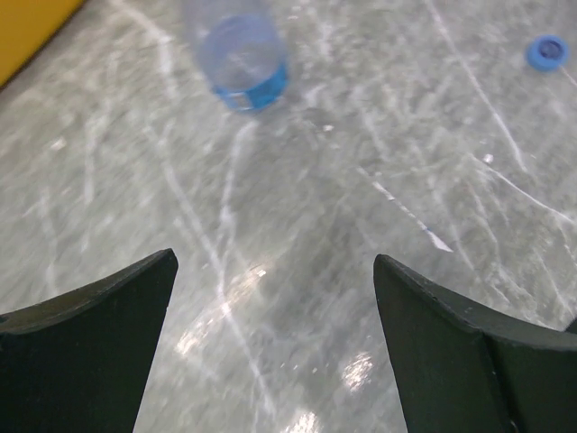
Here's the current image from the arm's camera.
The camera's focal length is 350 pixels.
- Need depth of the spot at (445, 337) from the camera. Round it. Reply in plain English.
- The spot at (445, 337) sits about 9 centimetres away.
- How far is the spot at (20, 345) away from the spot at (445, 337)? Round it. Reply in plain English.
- ~9 centimetres
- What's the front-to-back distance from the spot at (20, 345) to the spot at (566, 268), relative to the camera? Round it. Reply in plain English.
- The gap is 22 centimetres.
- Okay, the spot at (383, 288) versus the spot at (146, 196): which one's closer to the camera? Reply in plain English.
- The spot at (383, 288), by the look of it.
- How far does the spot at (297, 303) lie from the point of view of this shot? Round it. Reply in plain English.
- It's about 30 centimetres away.
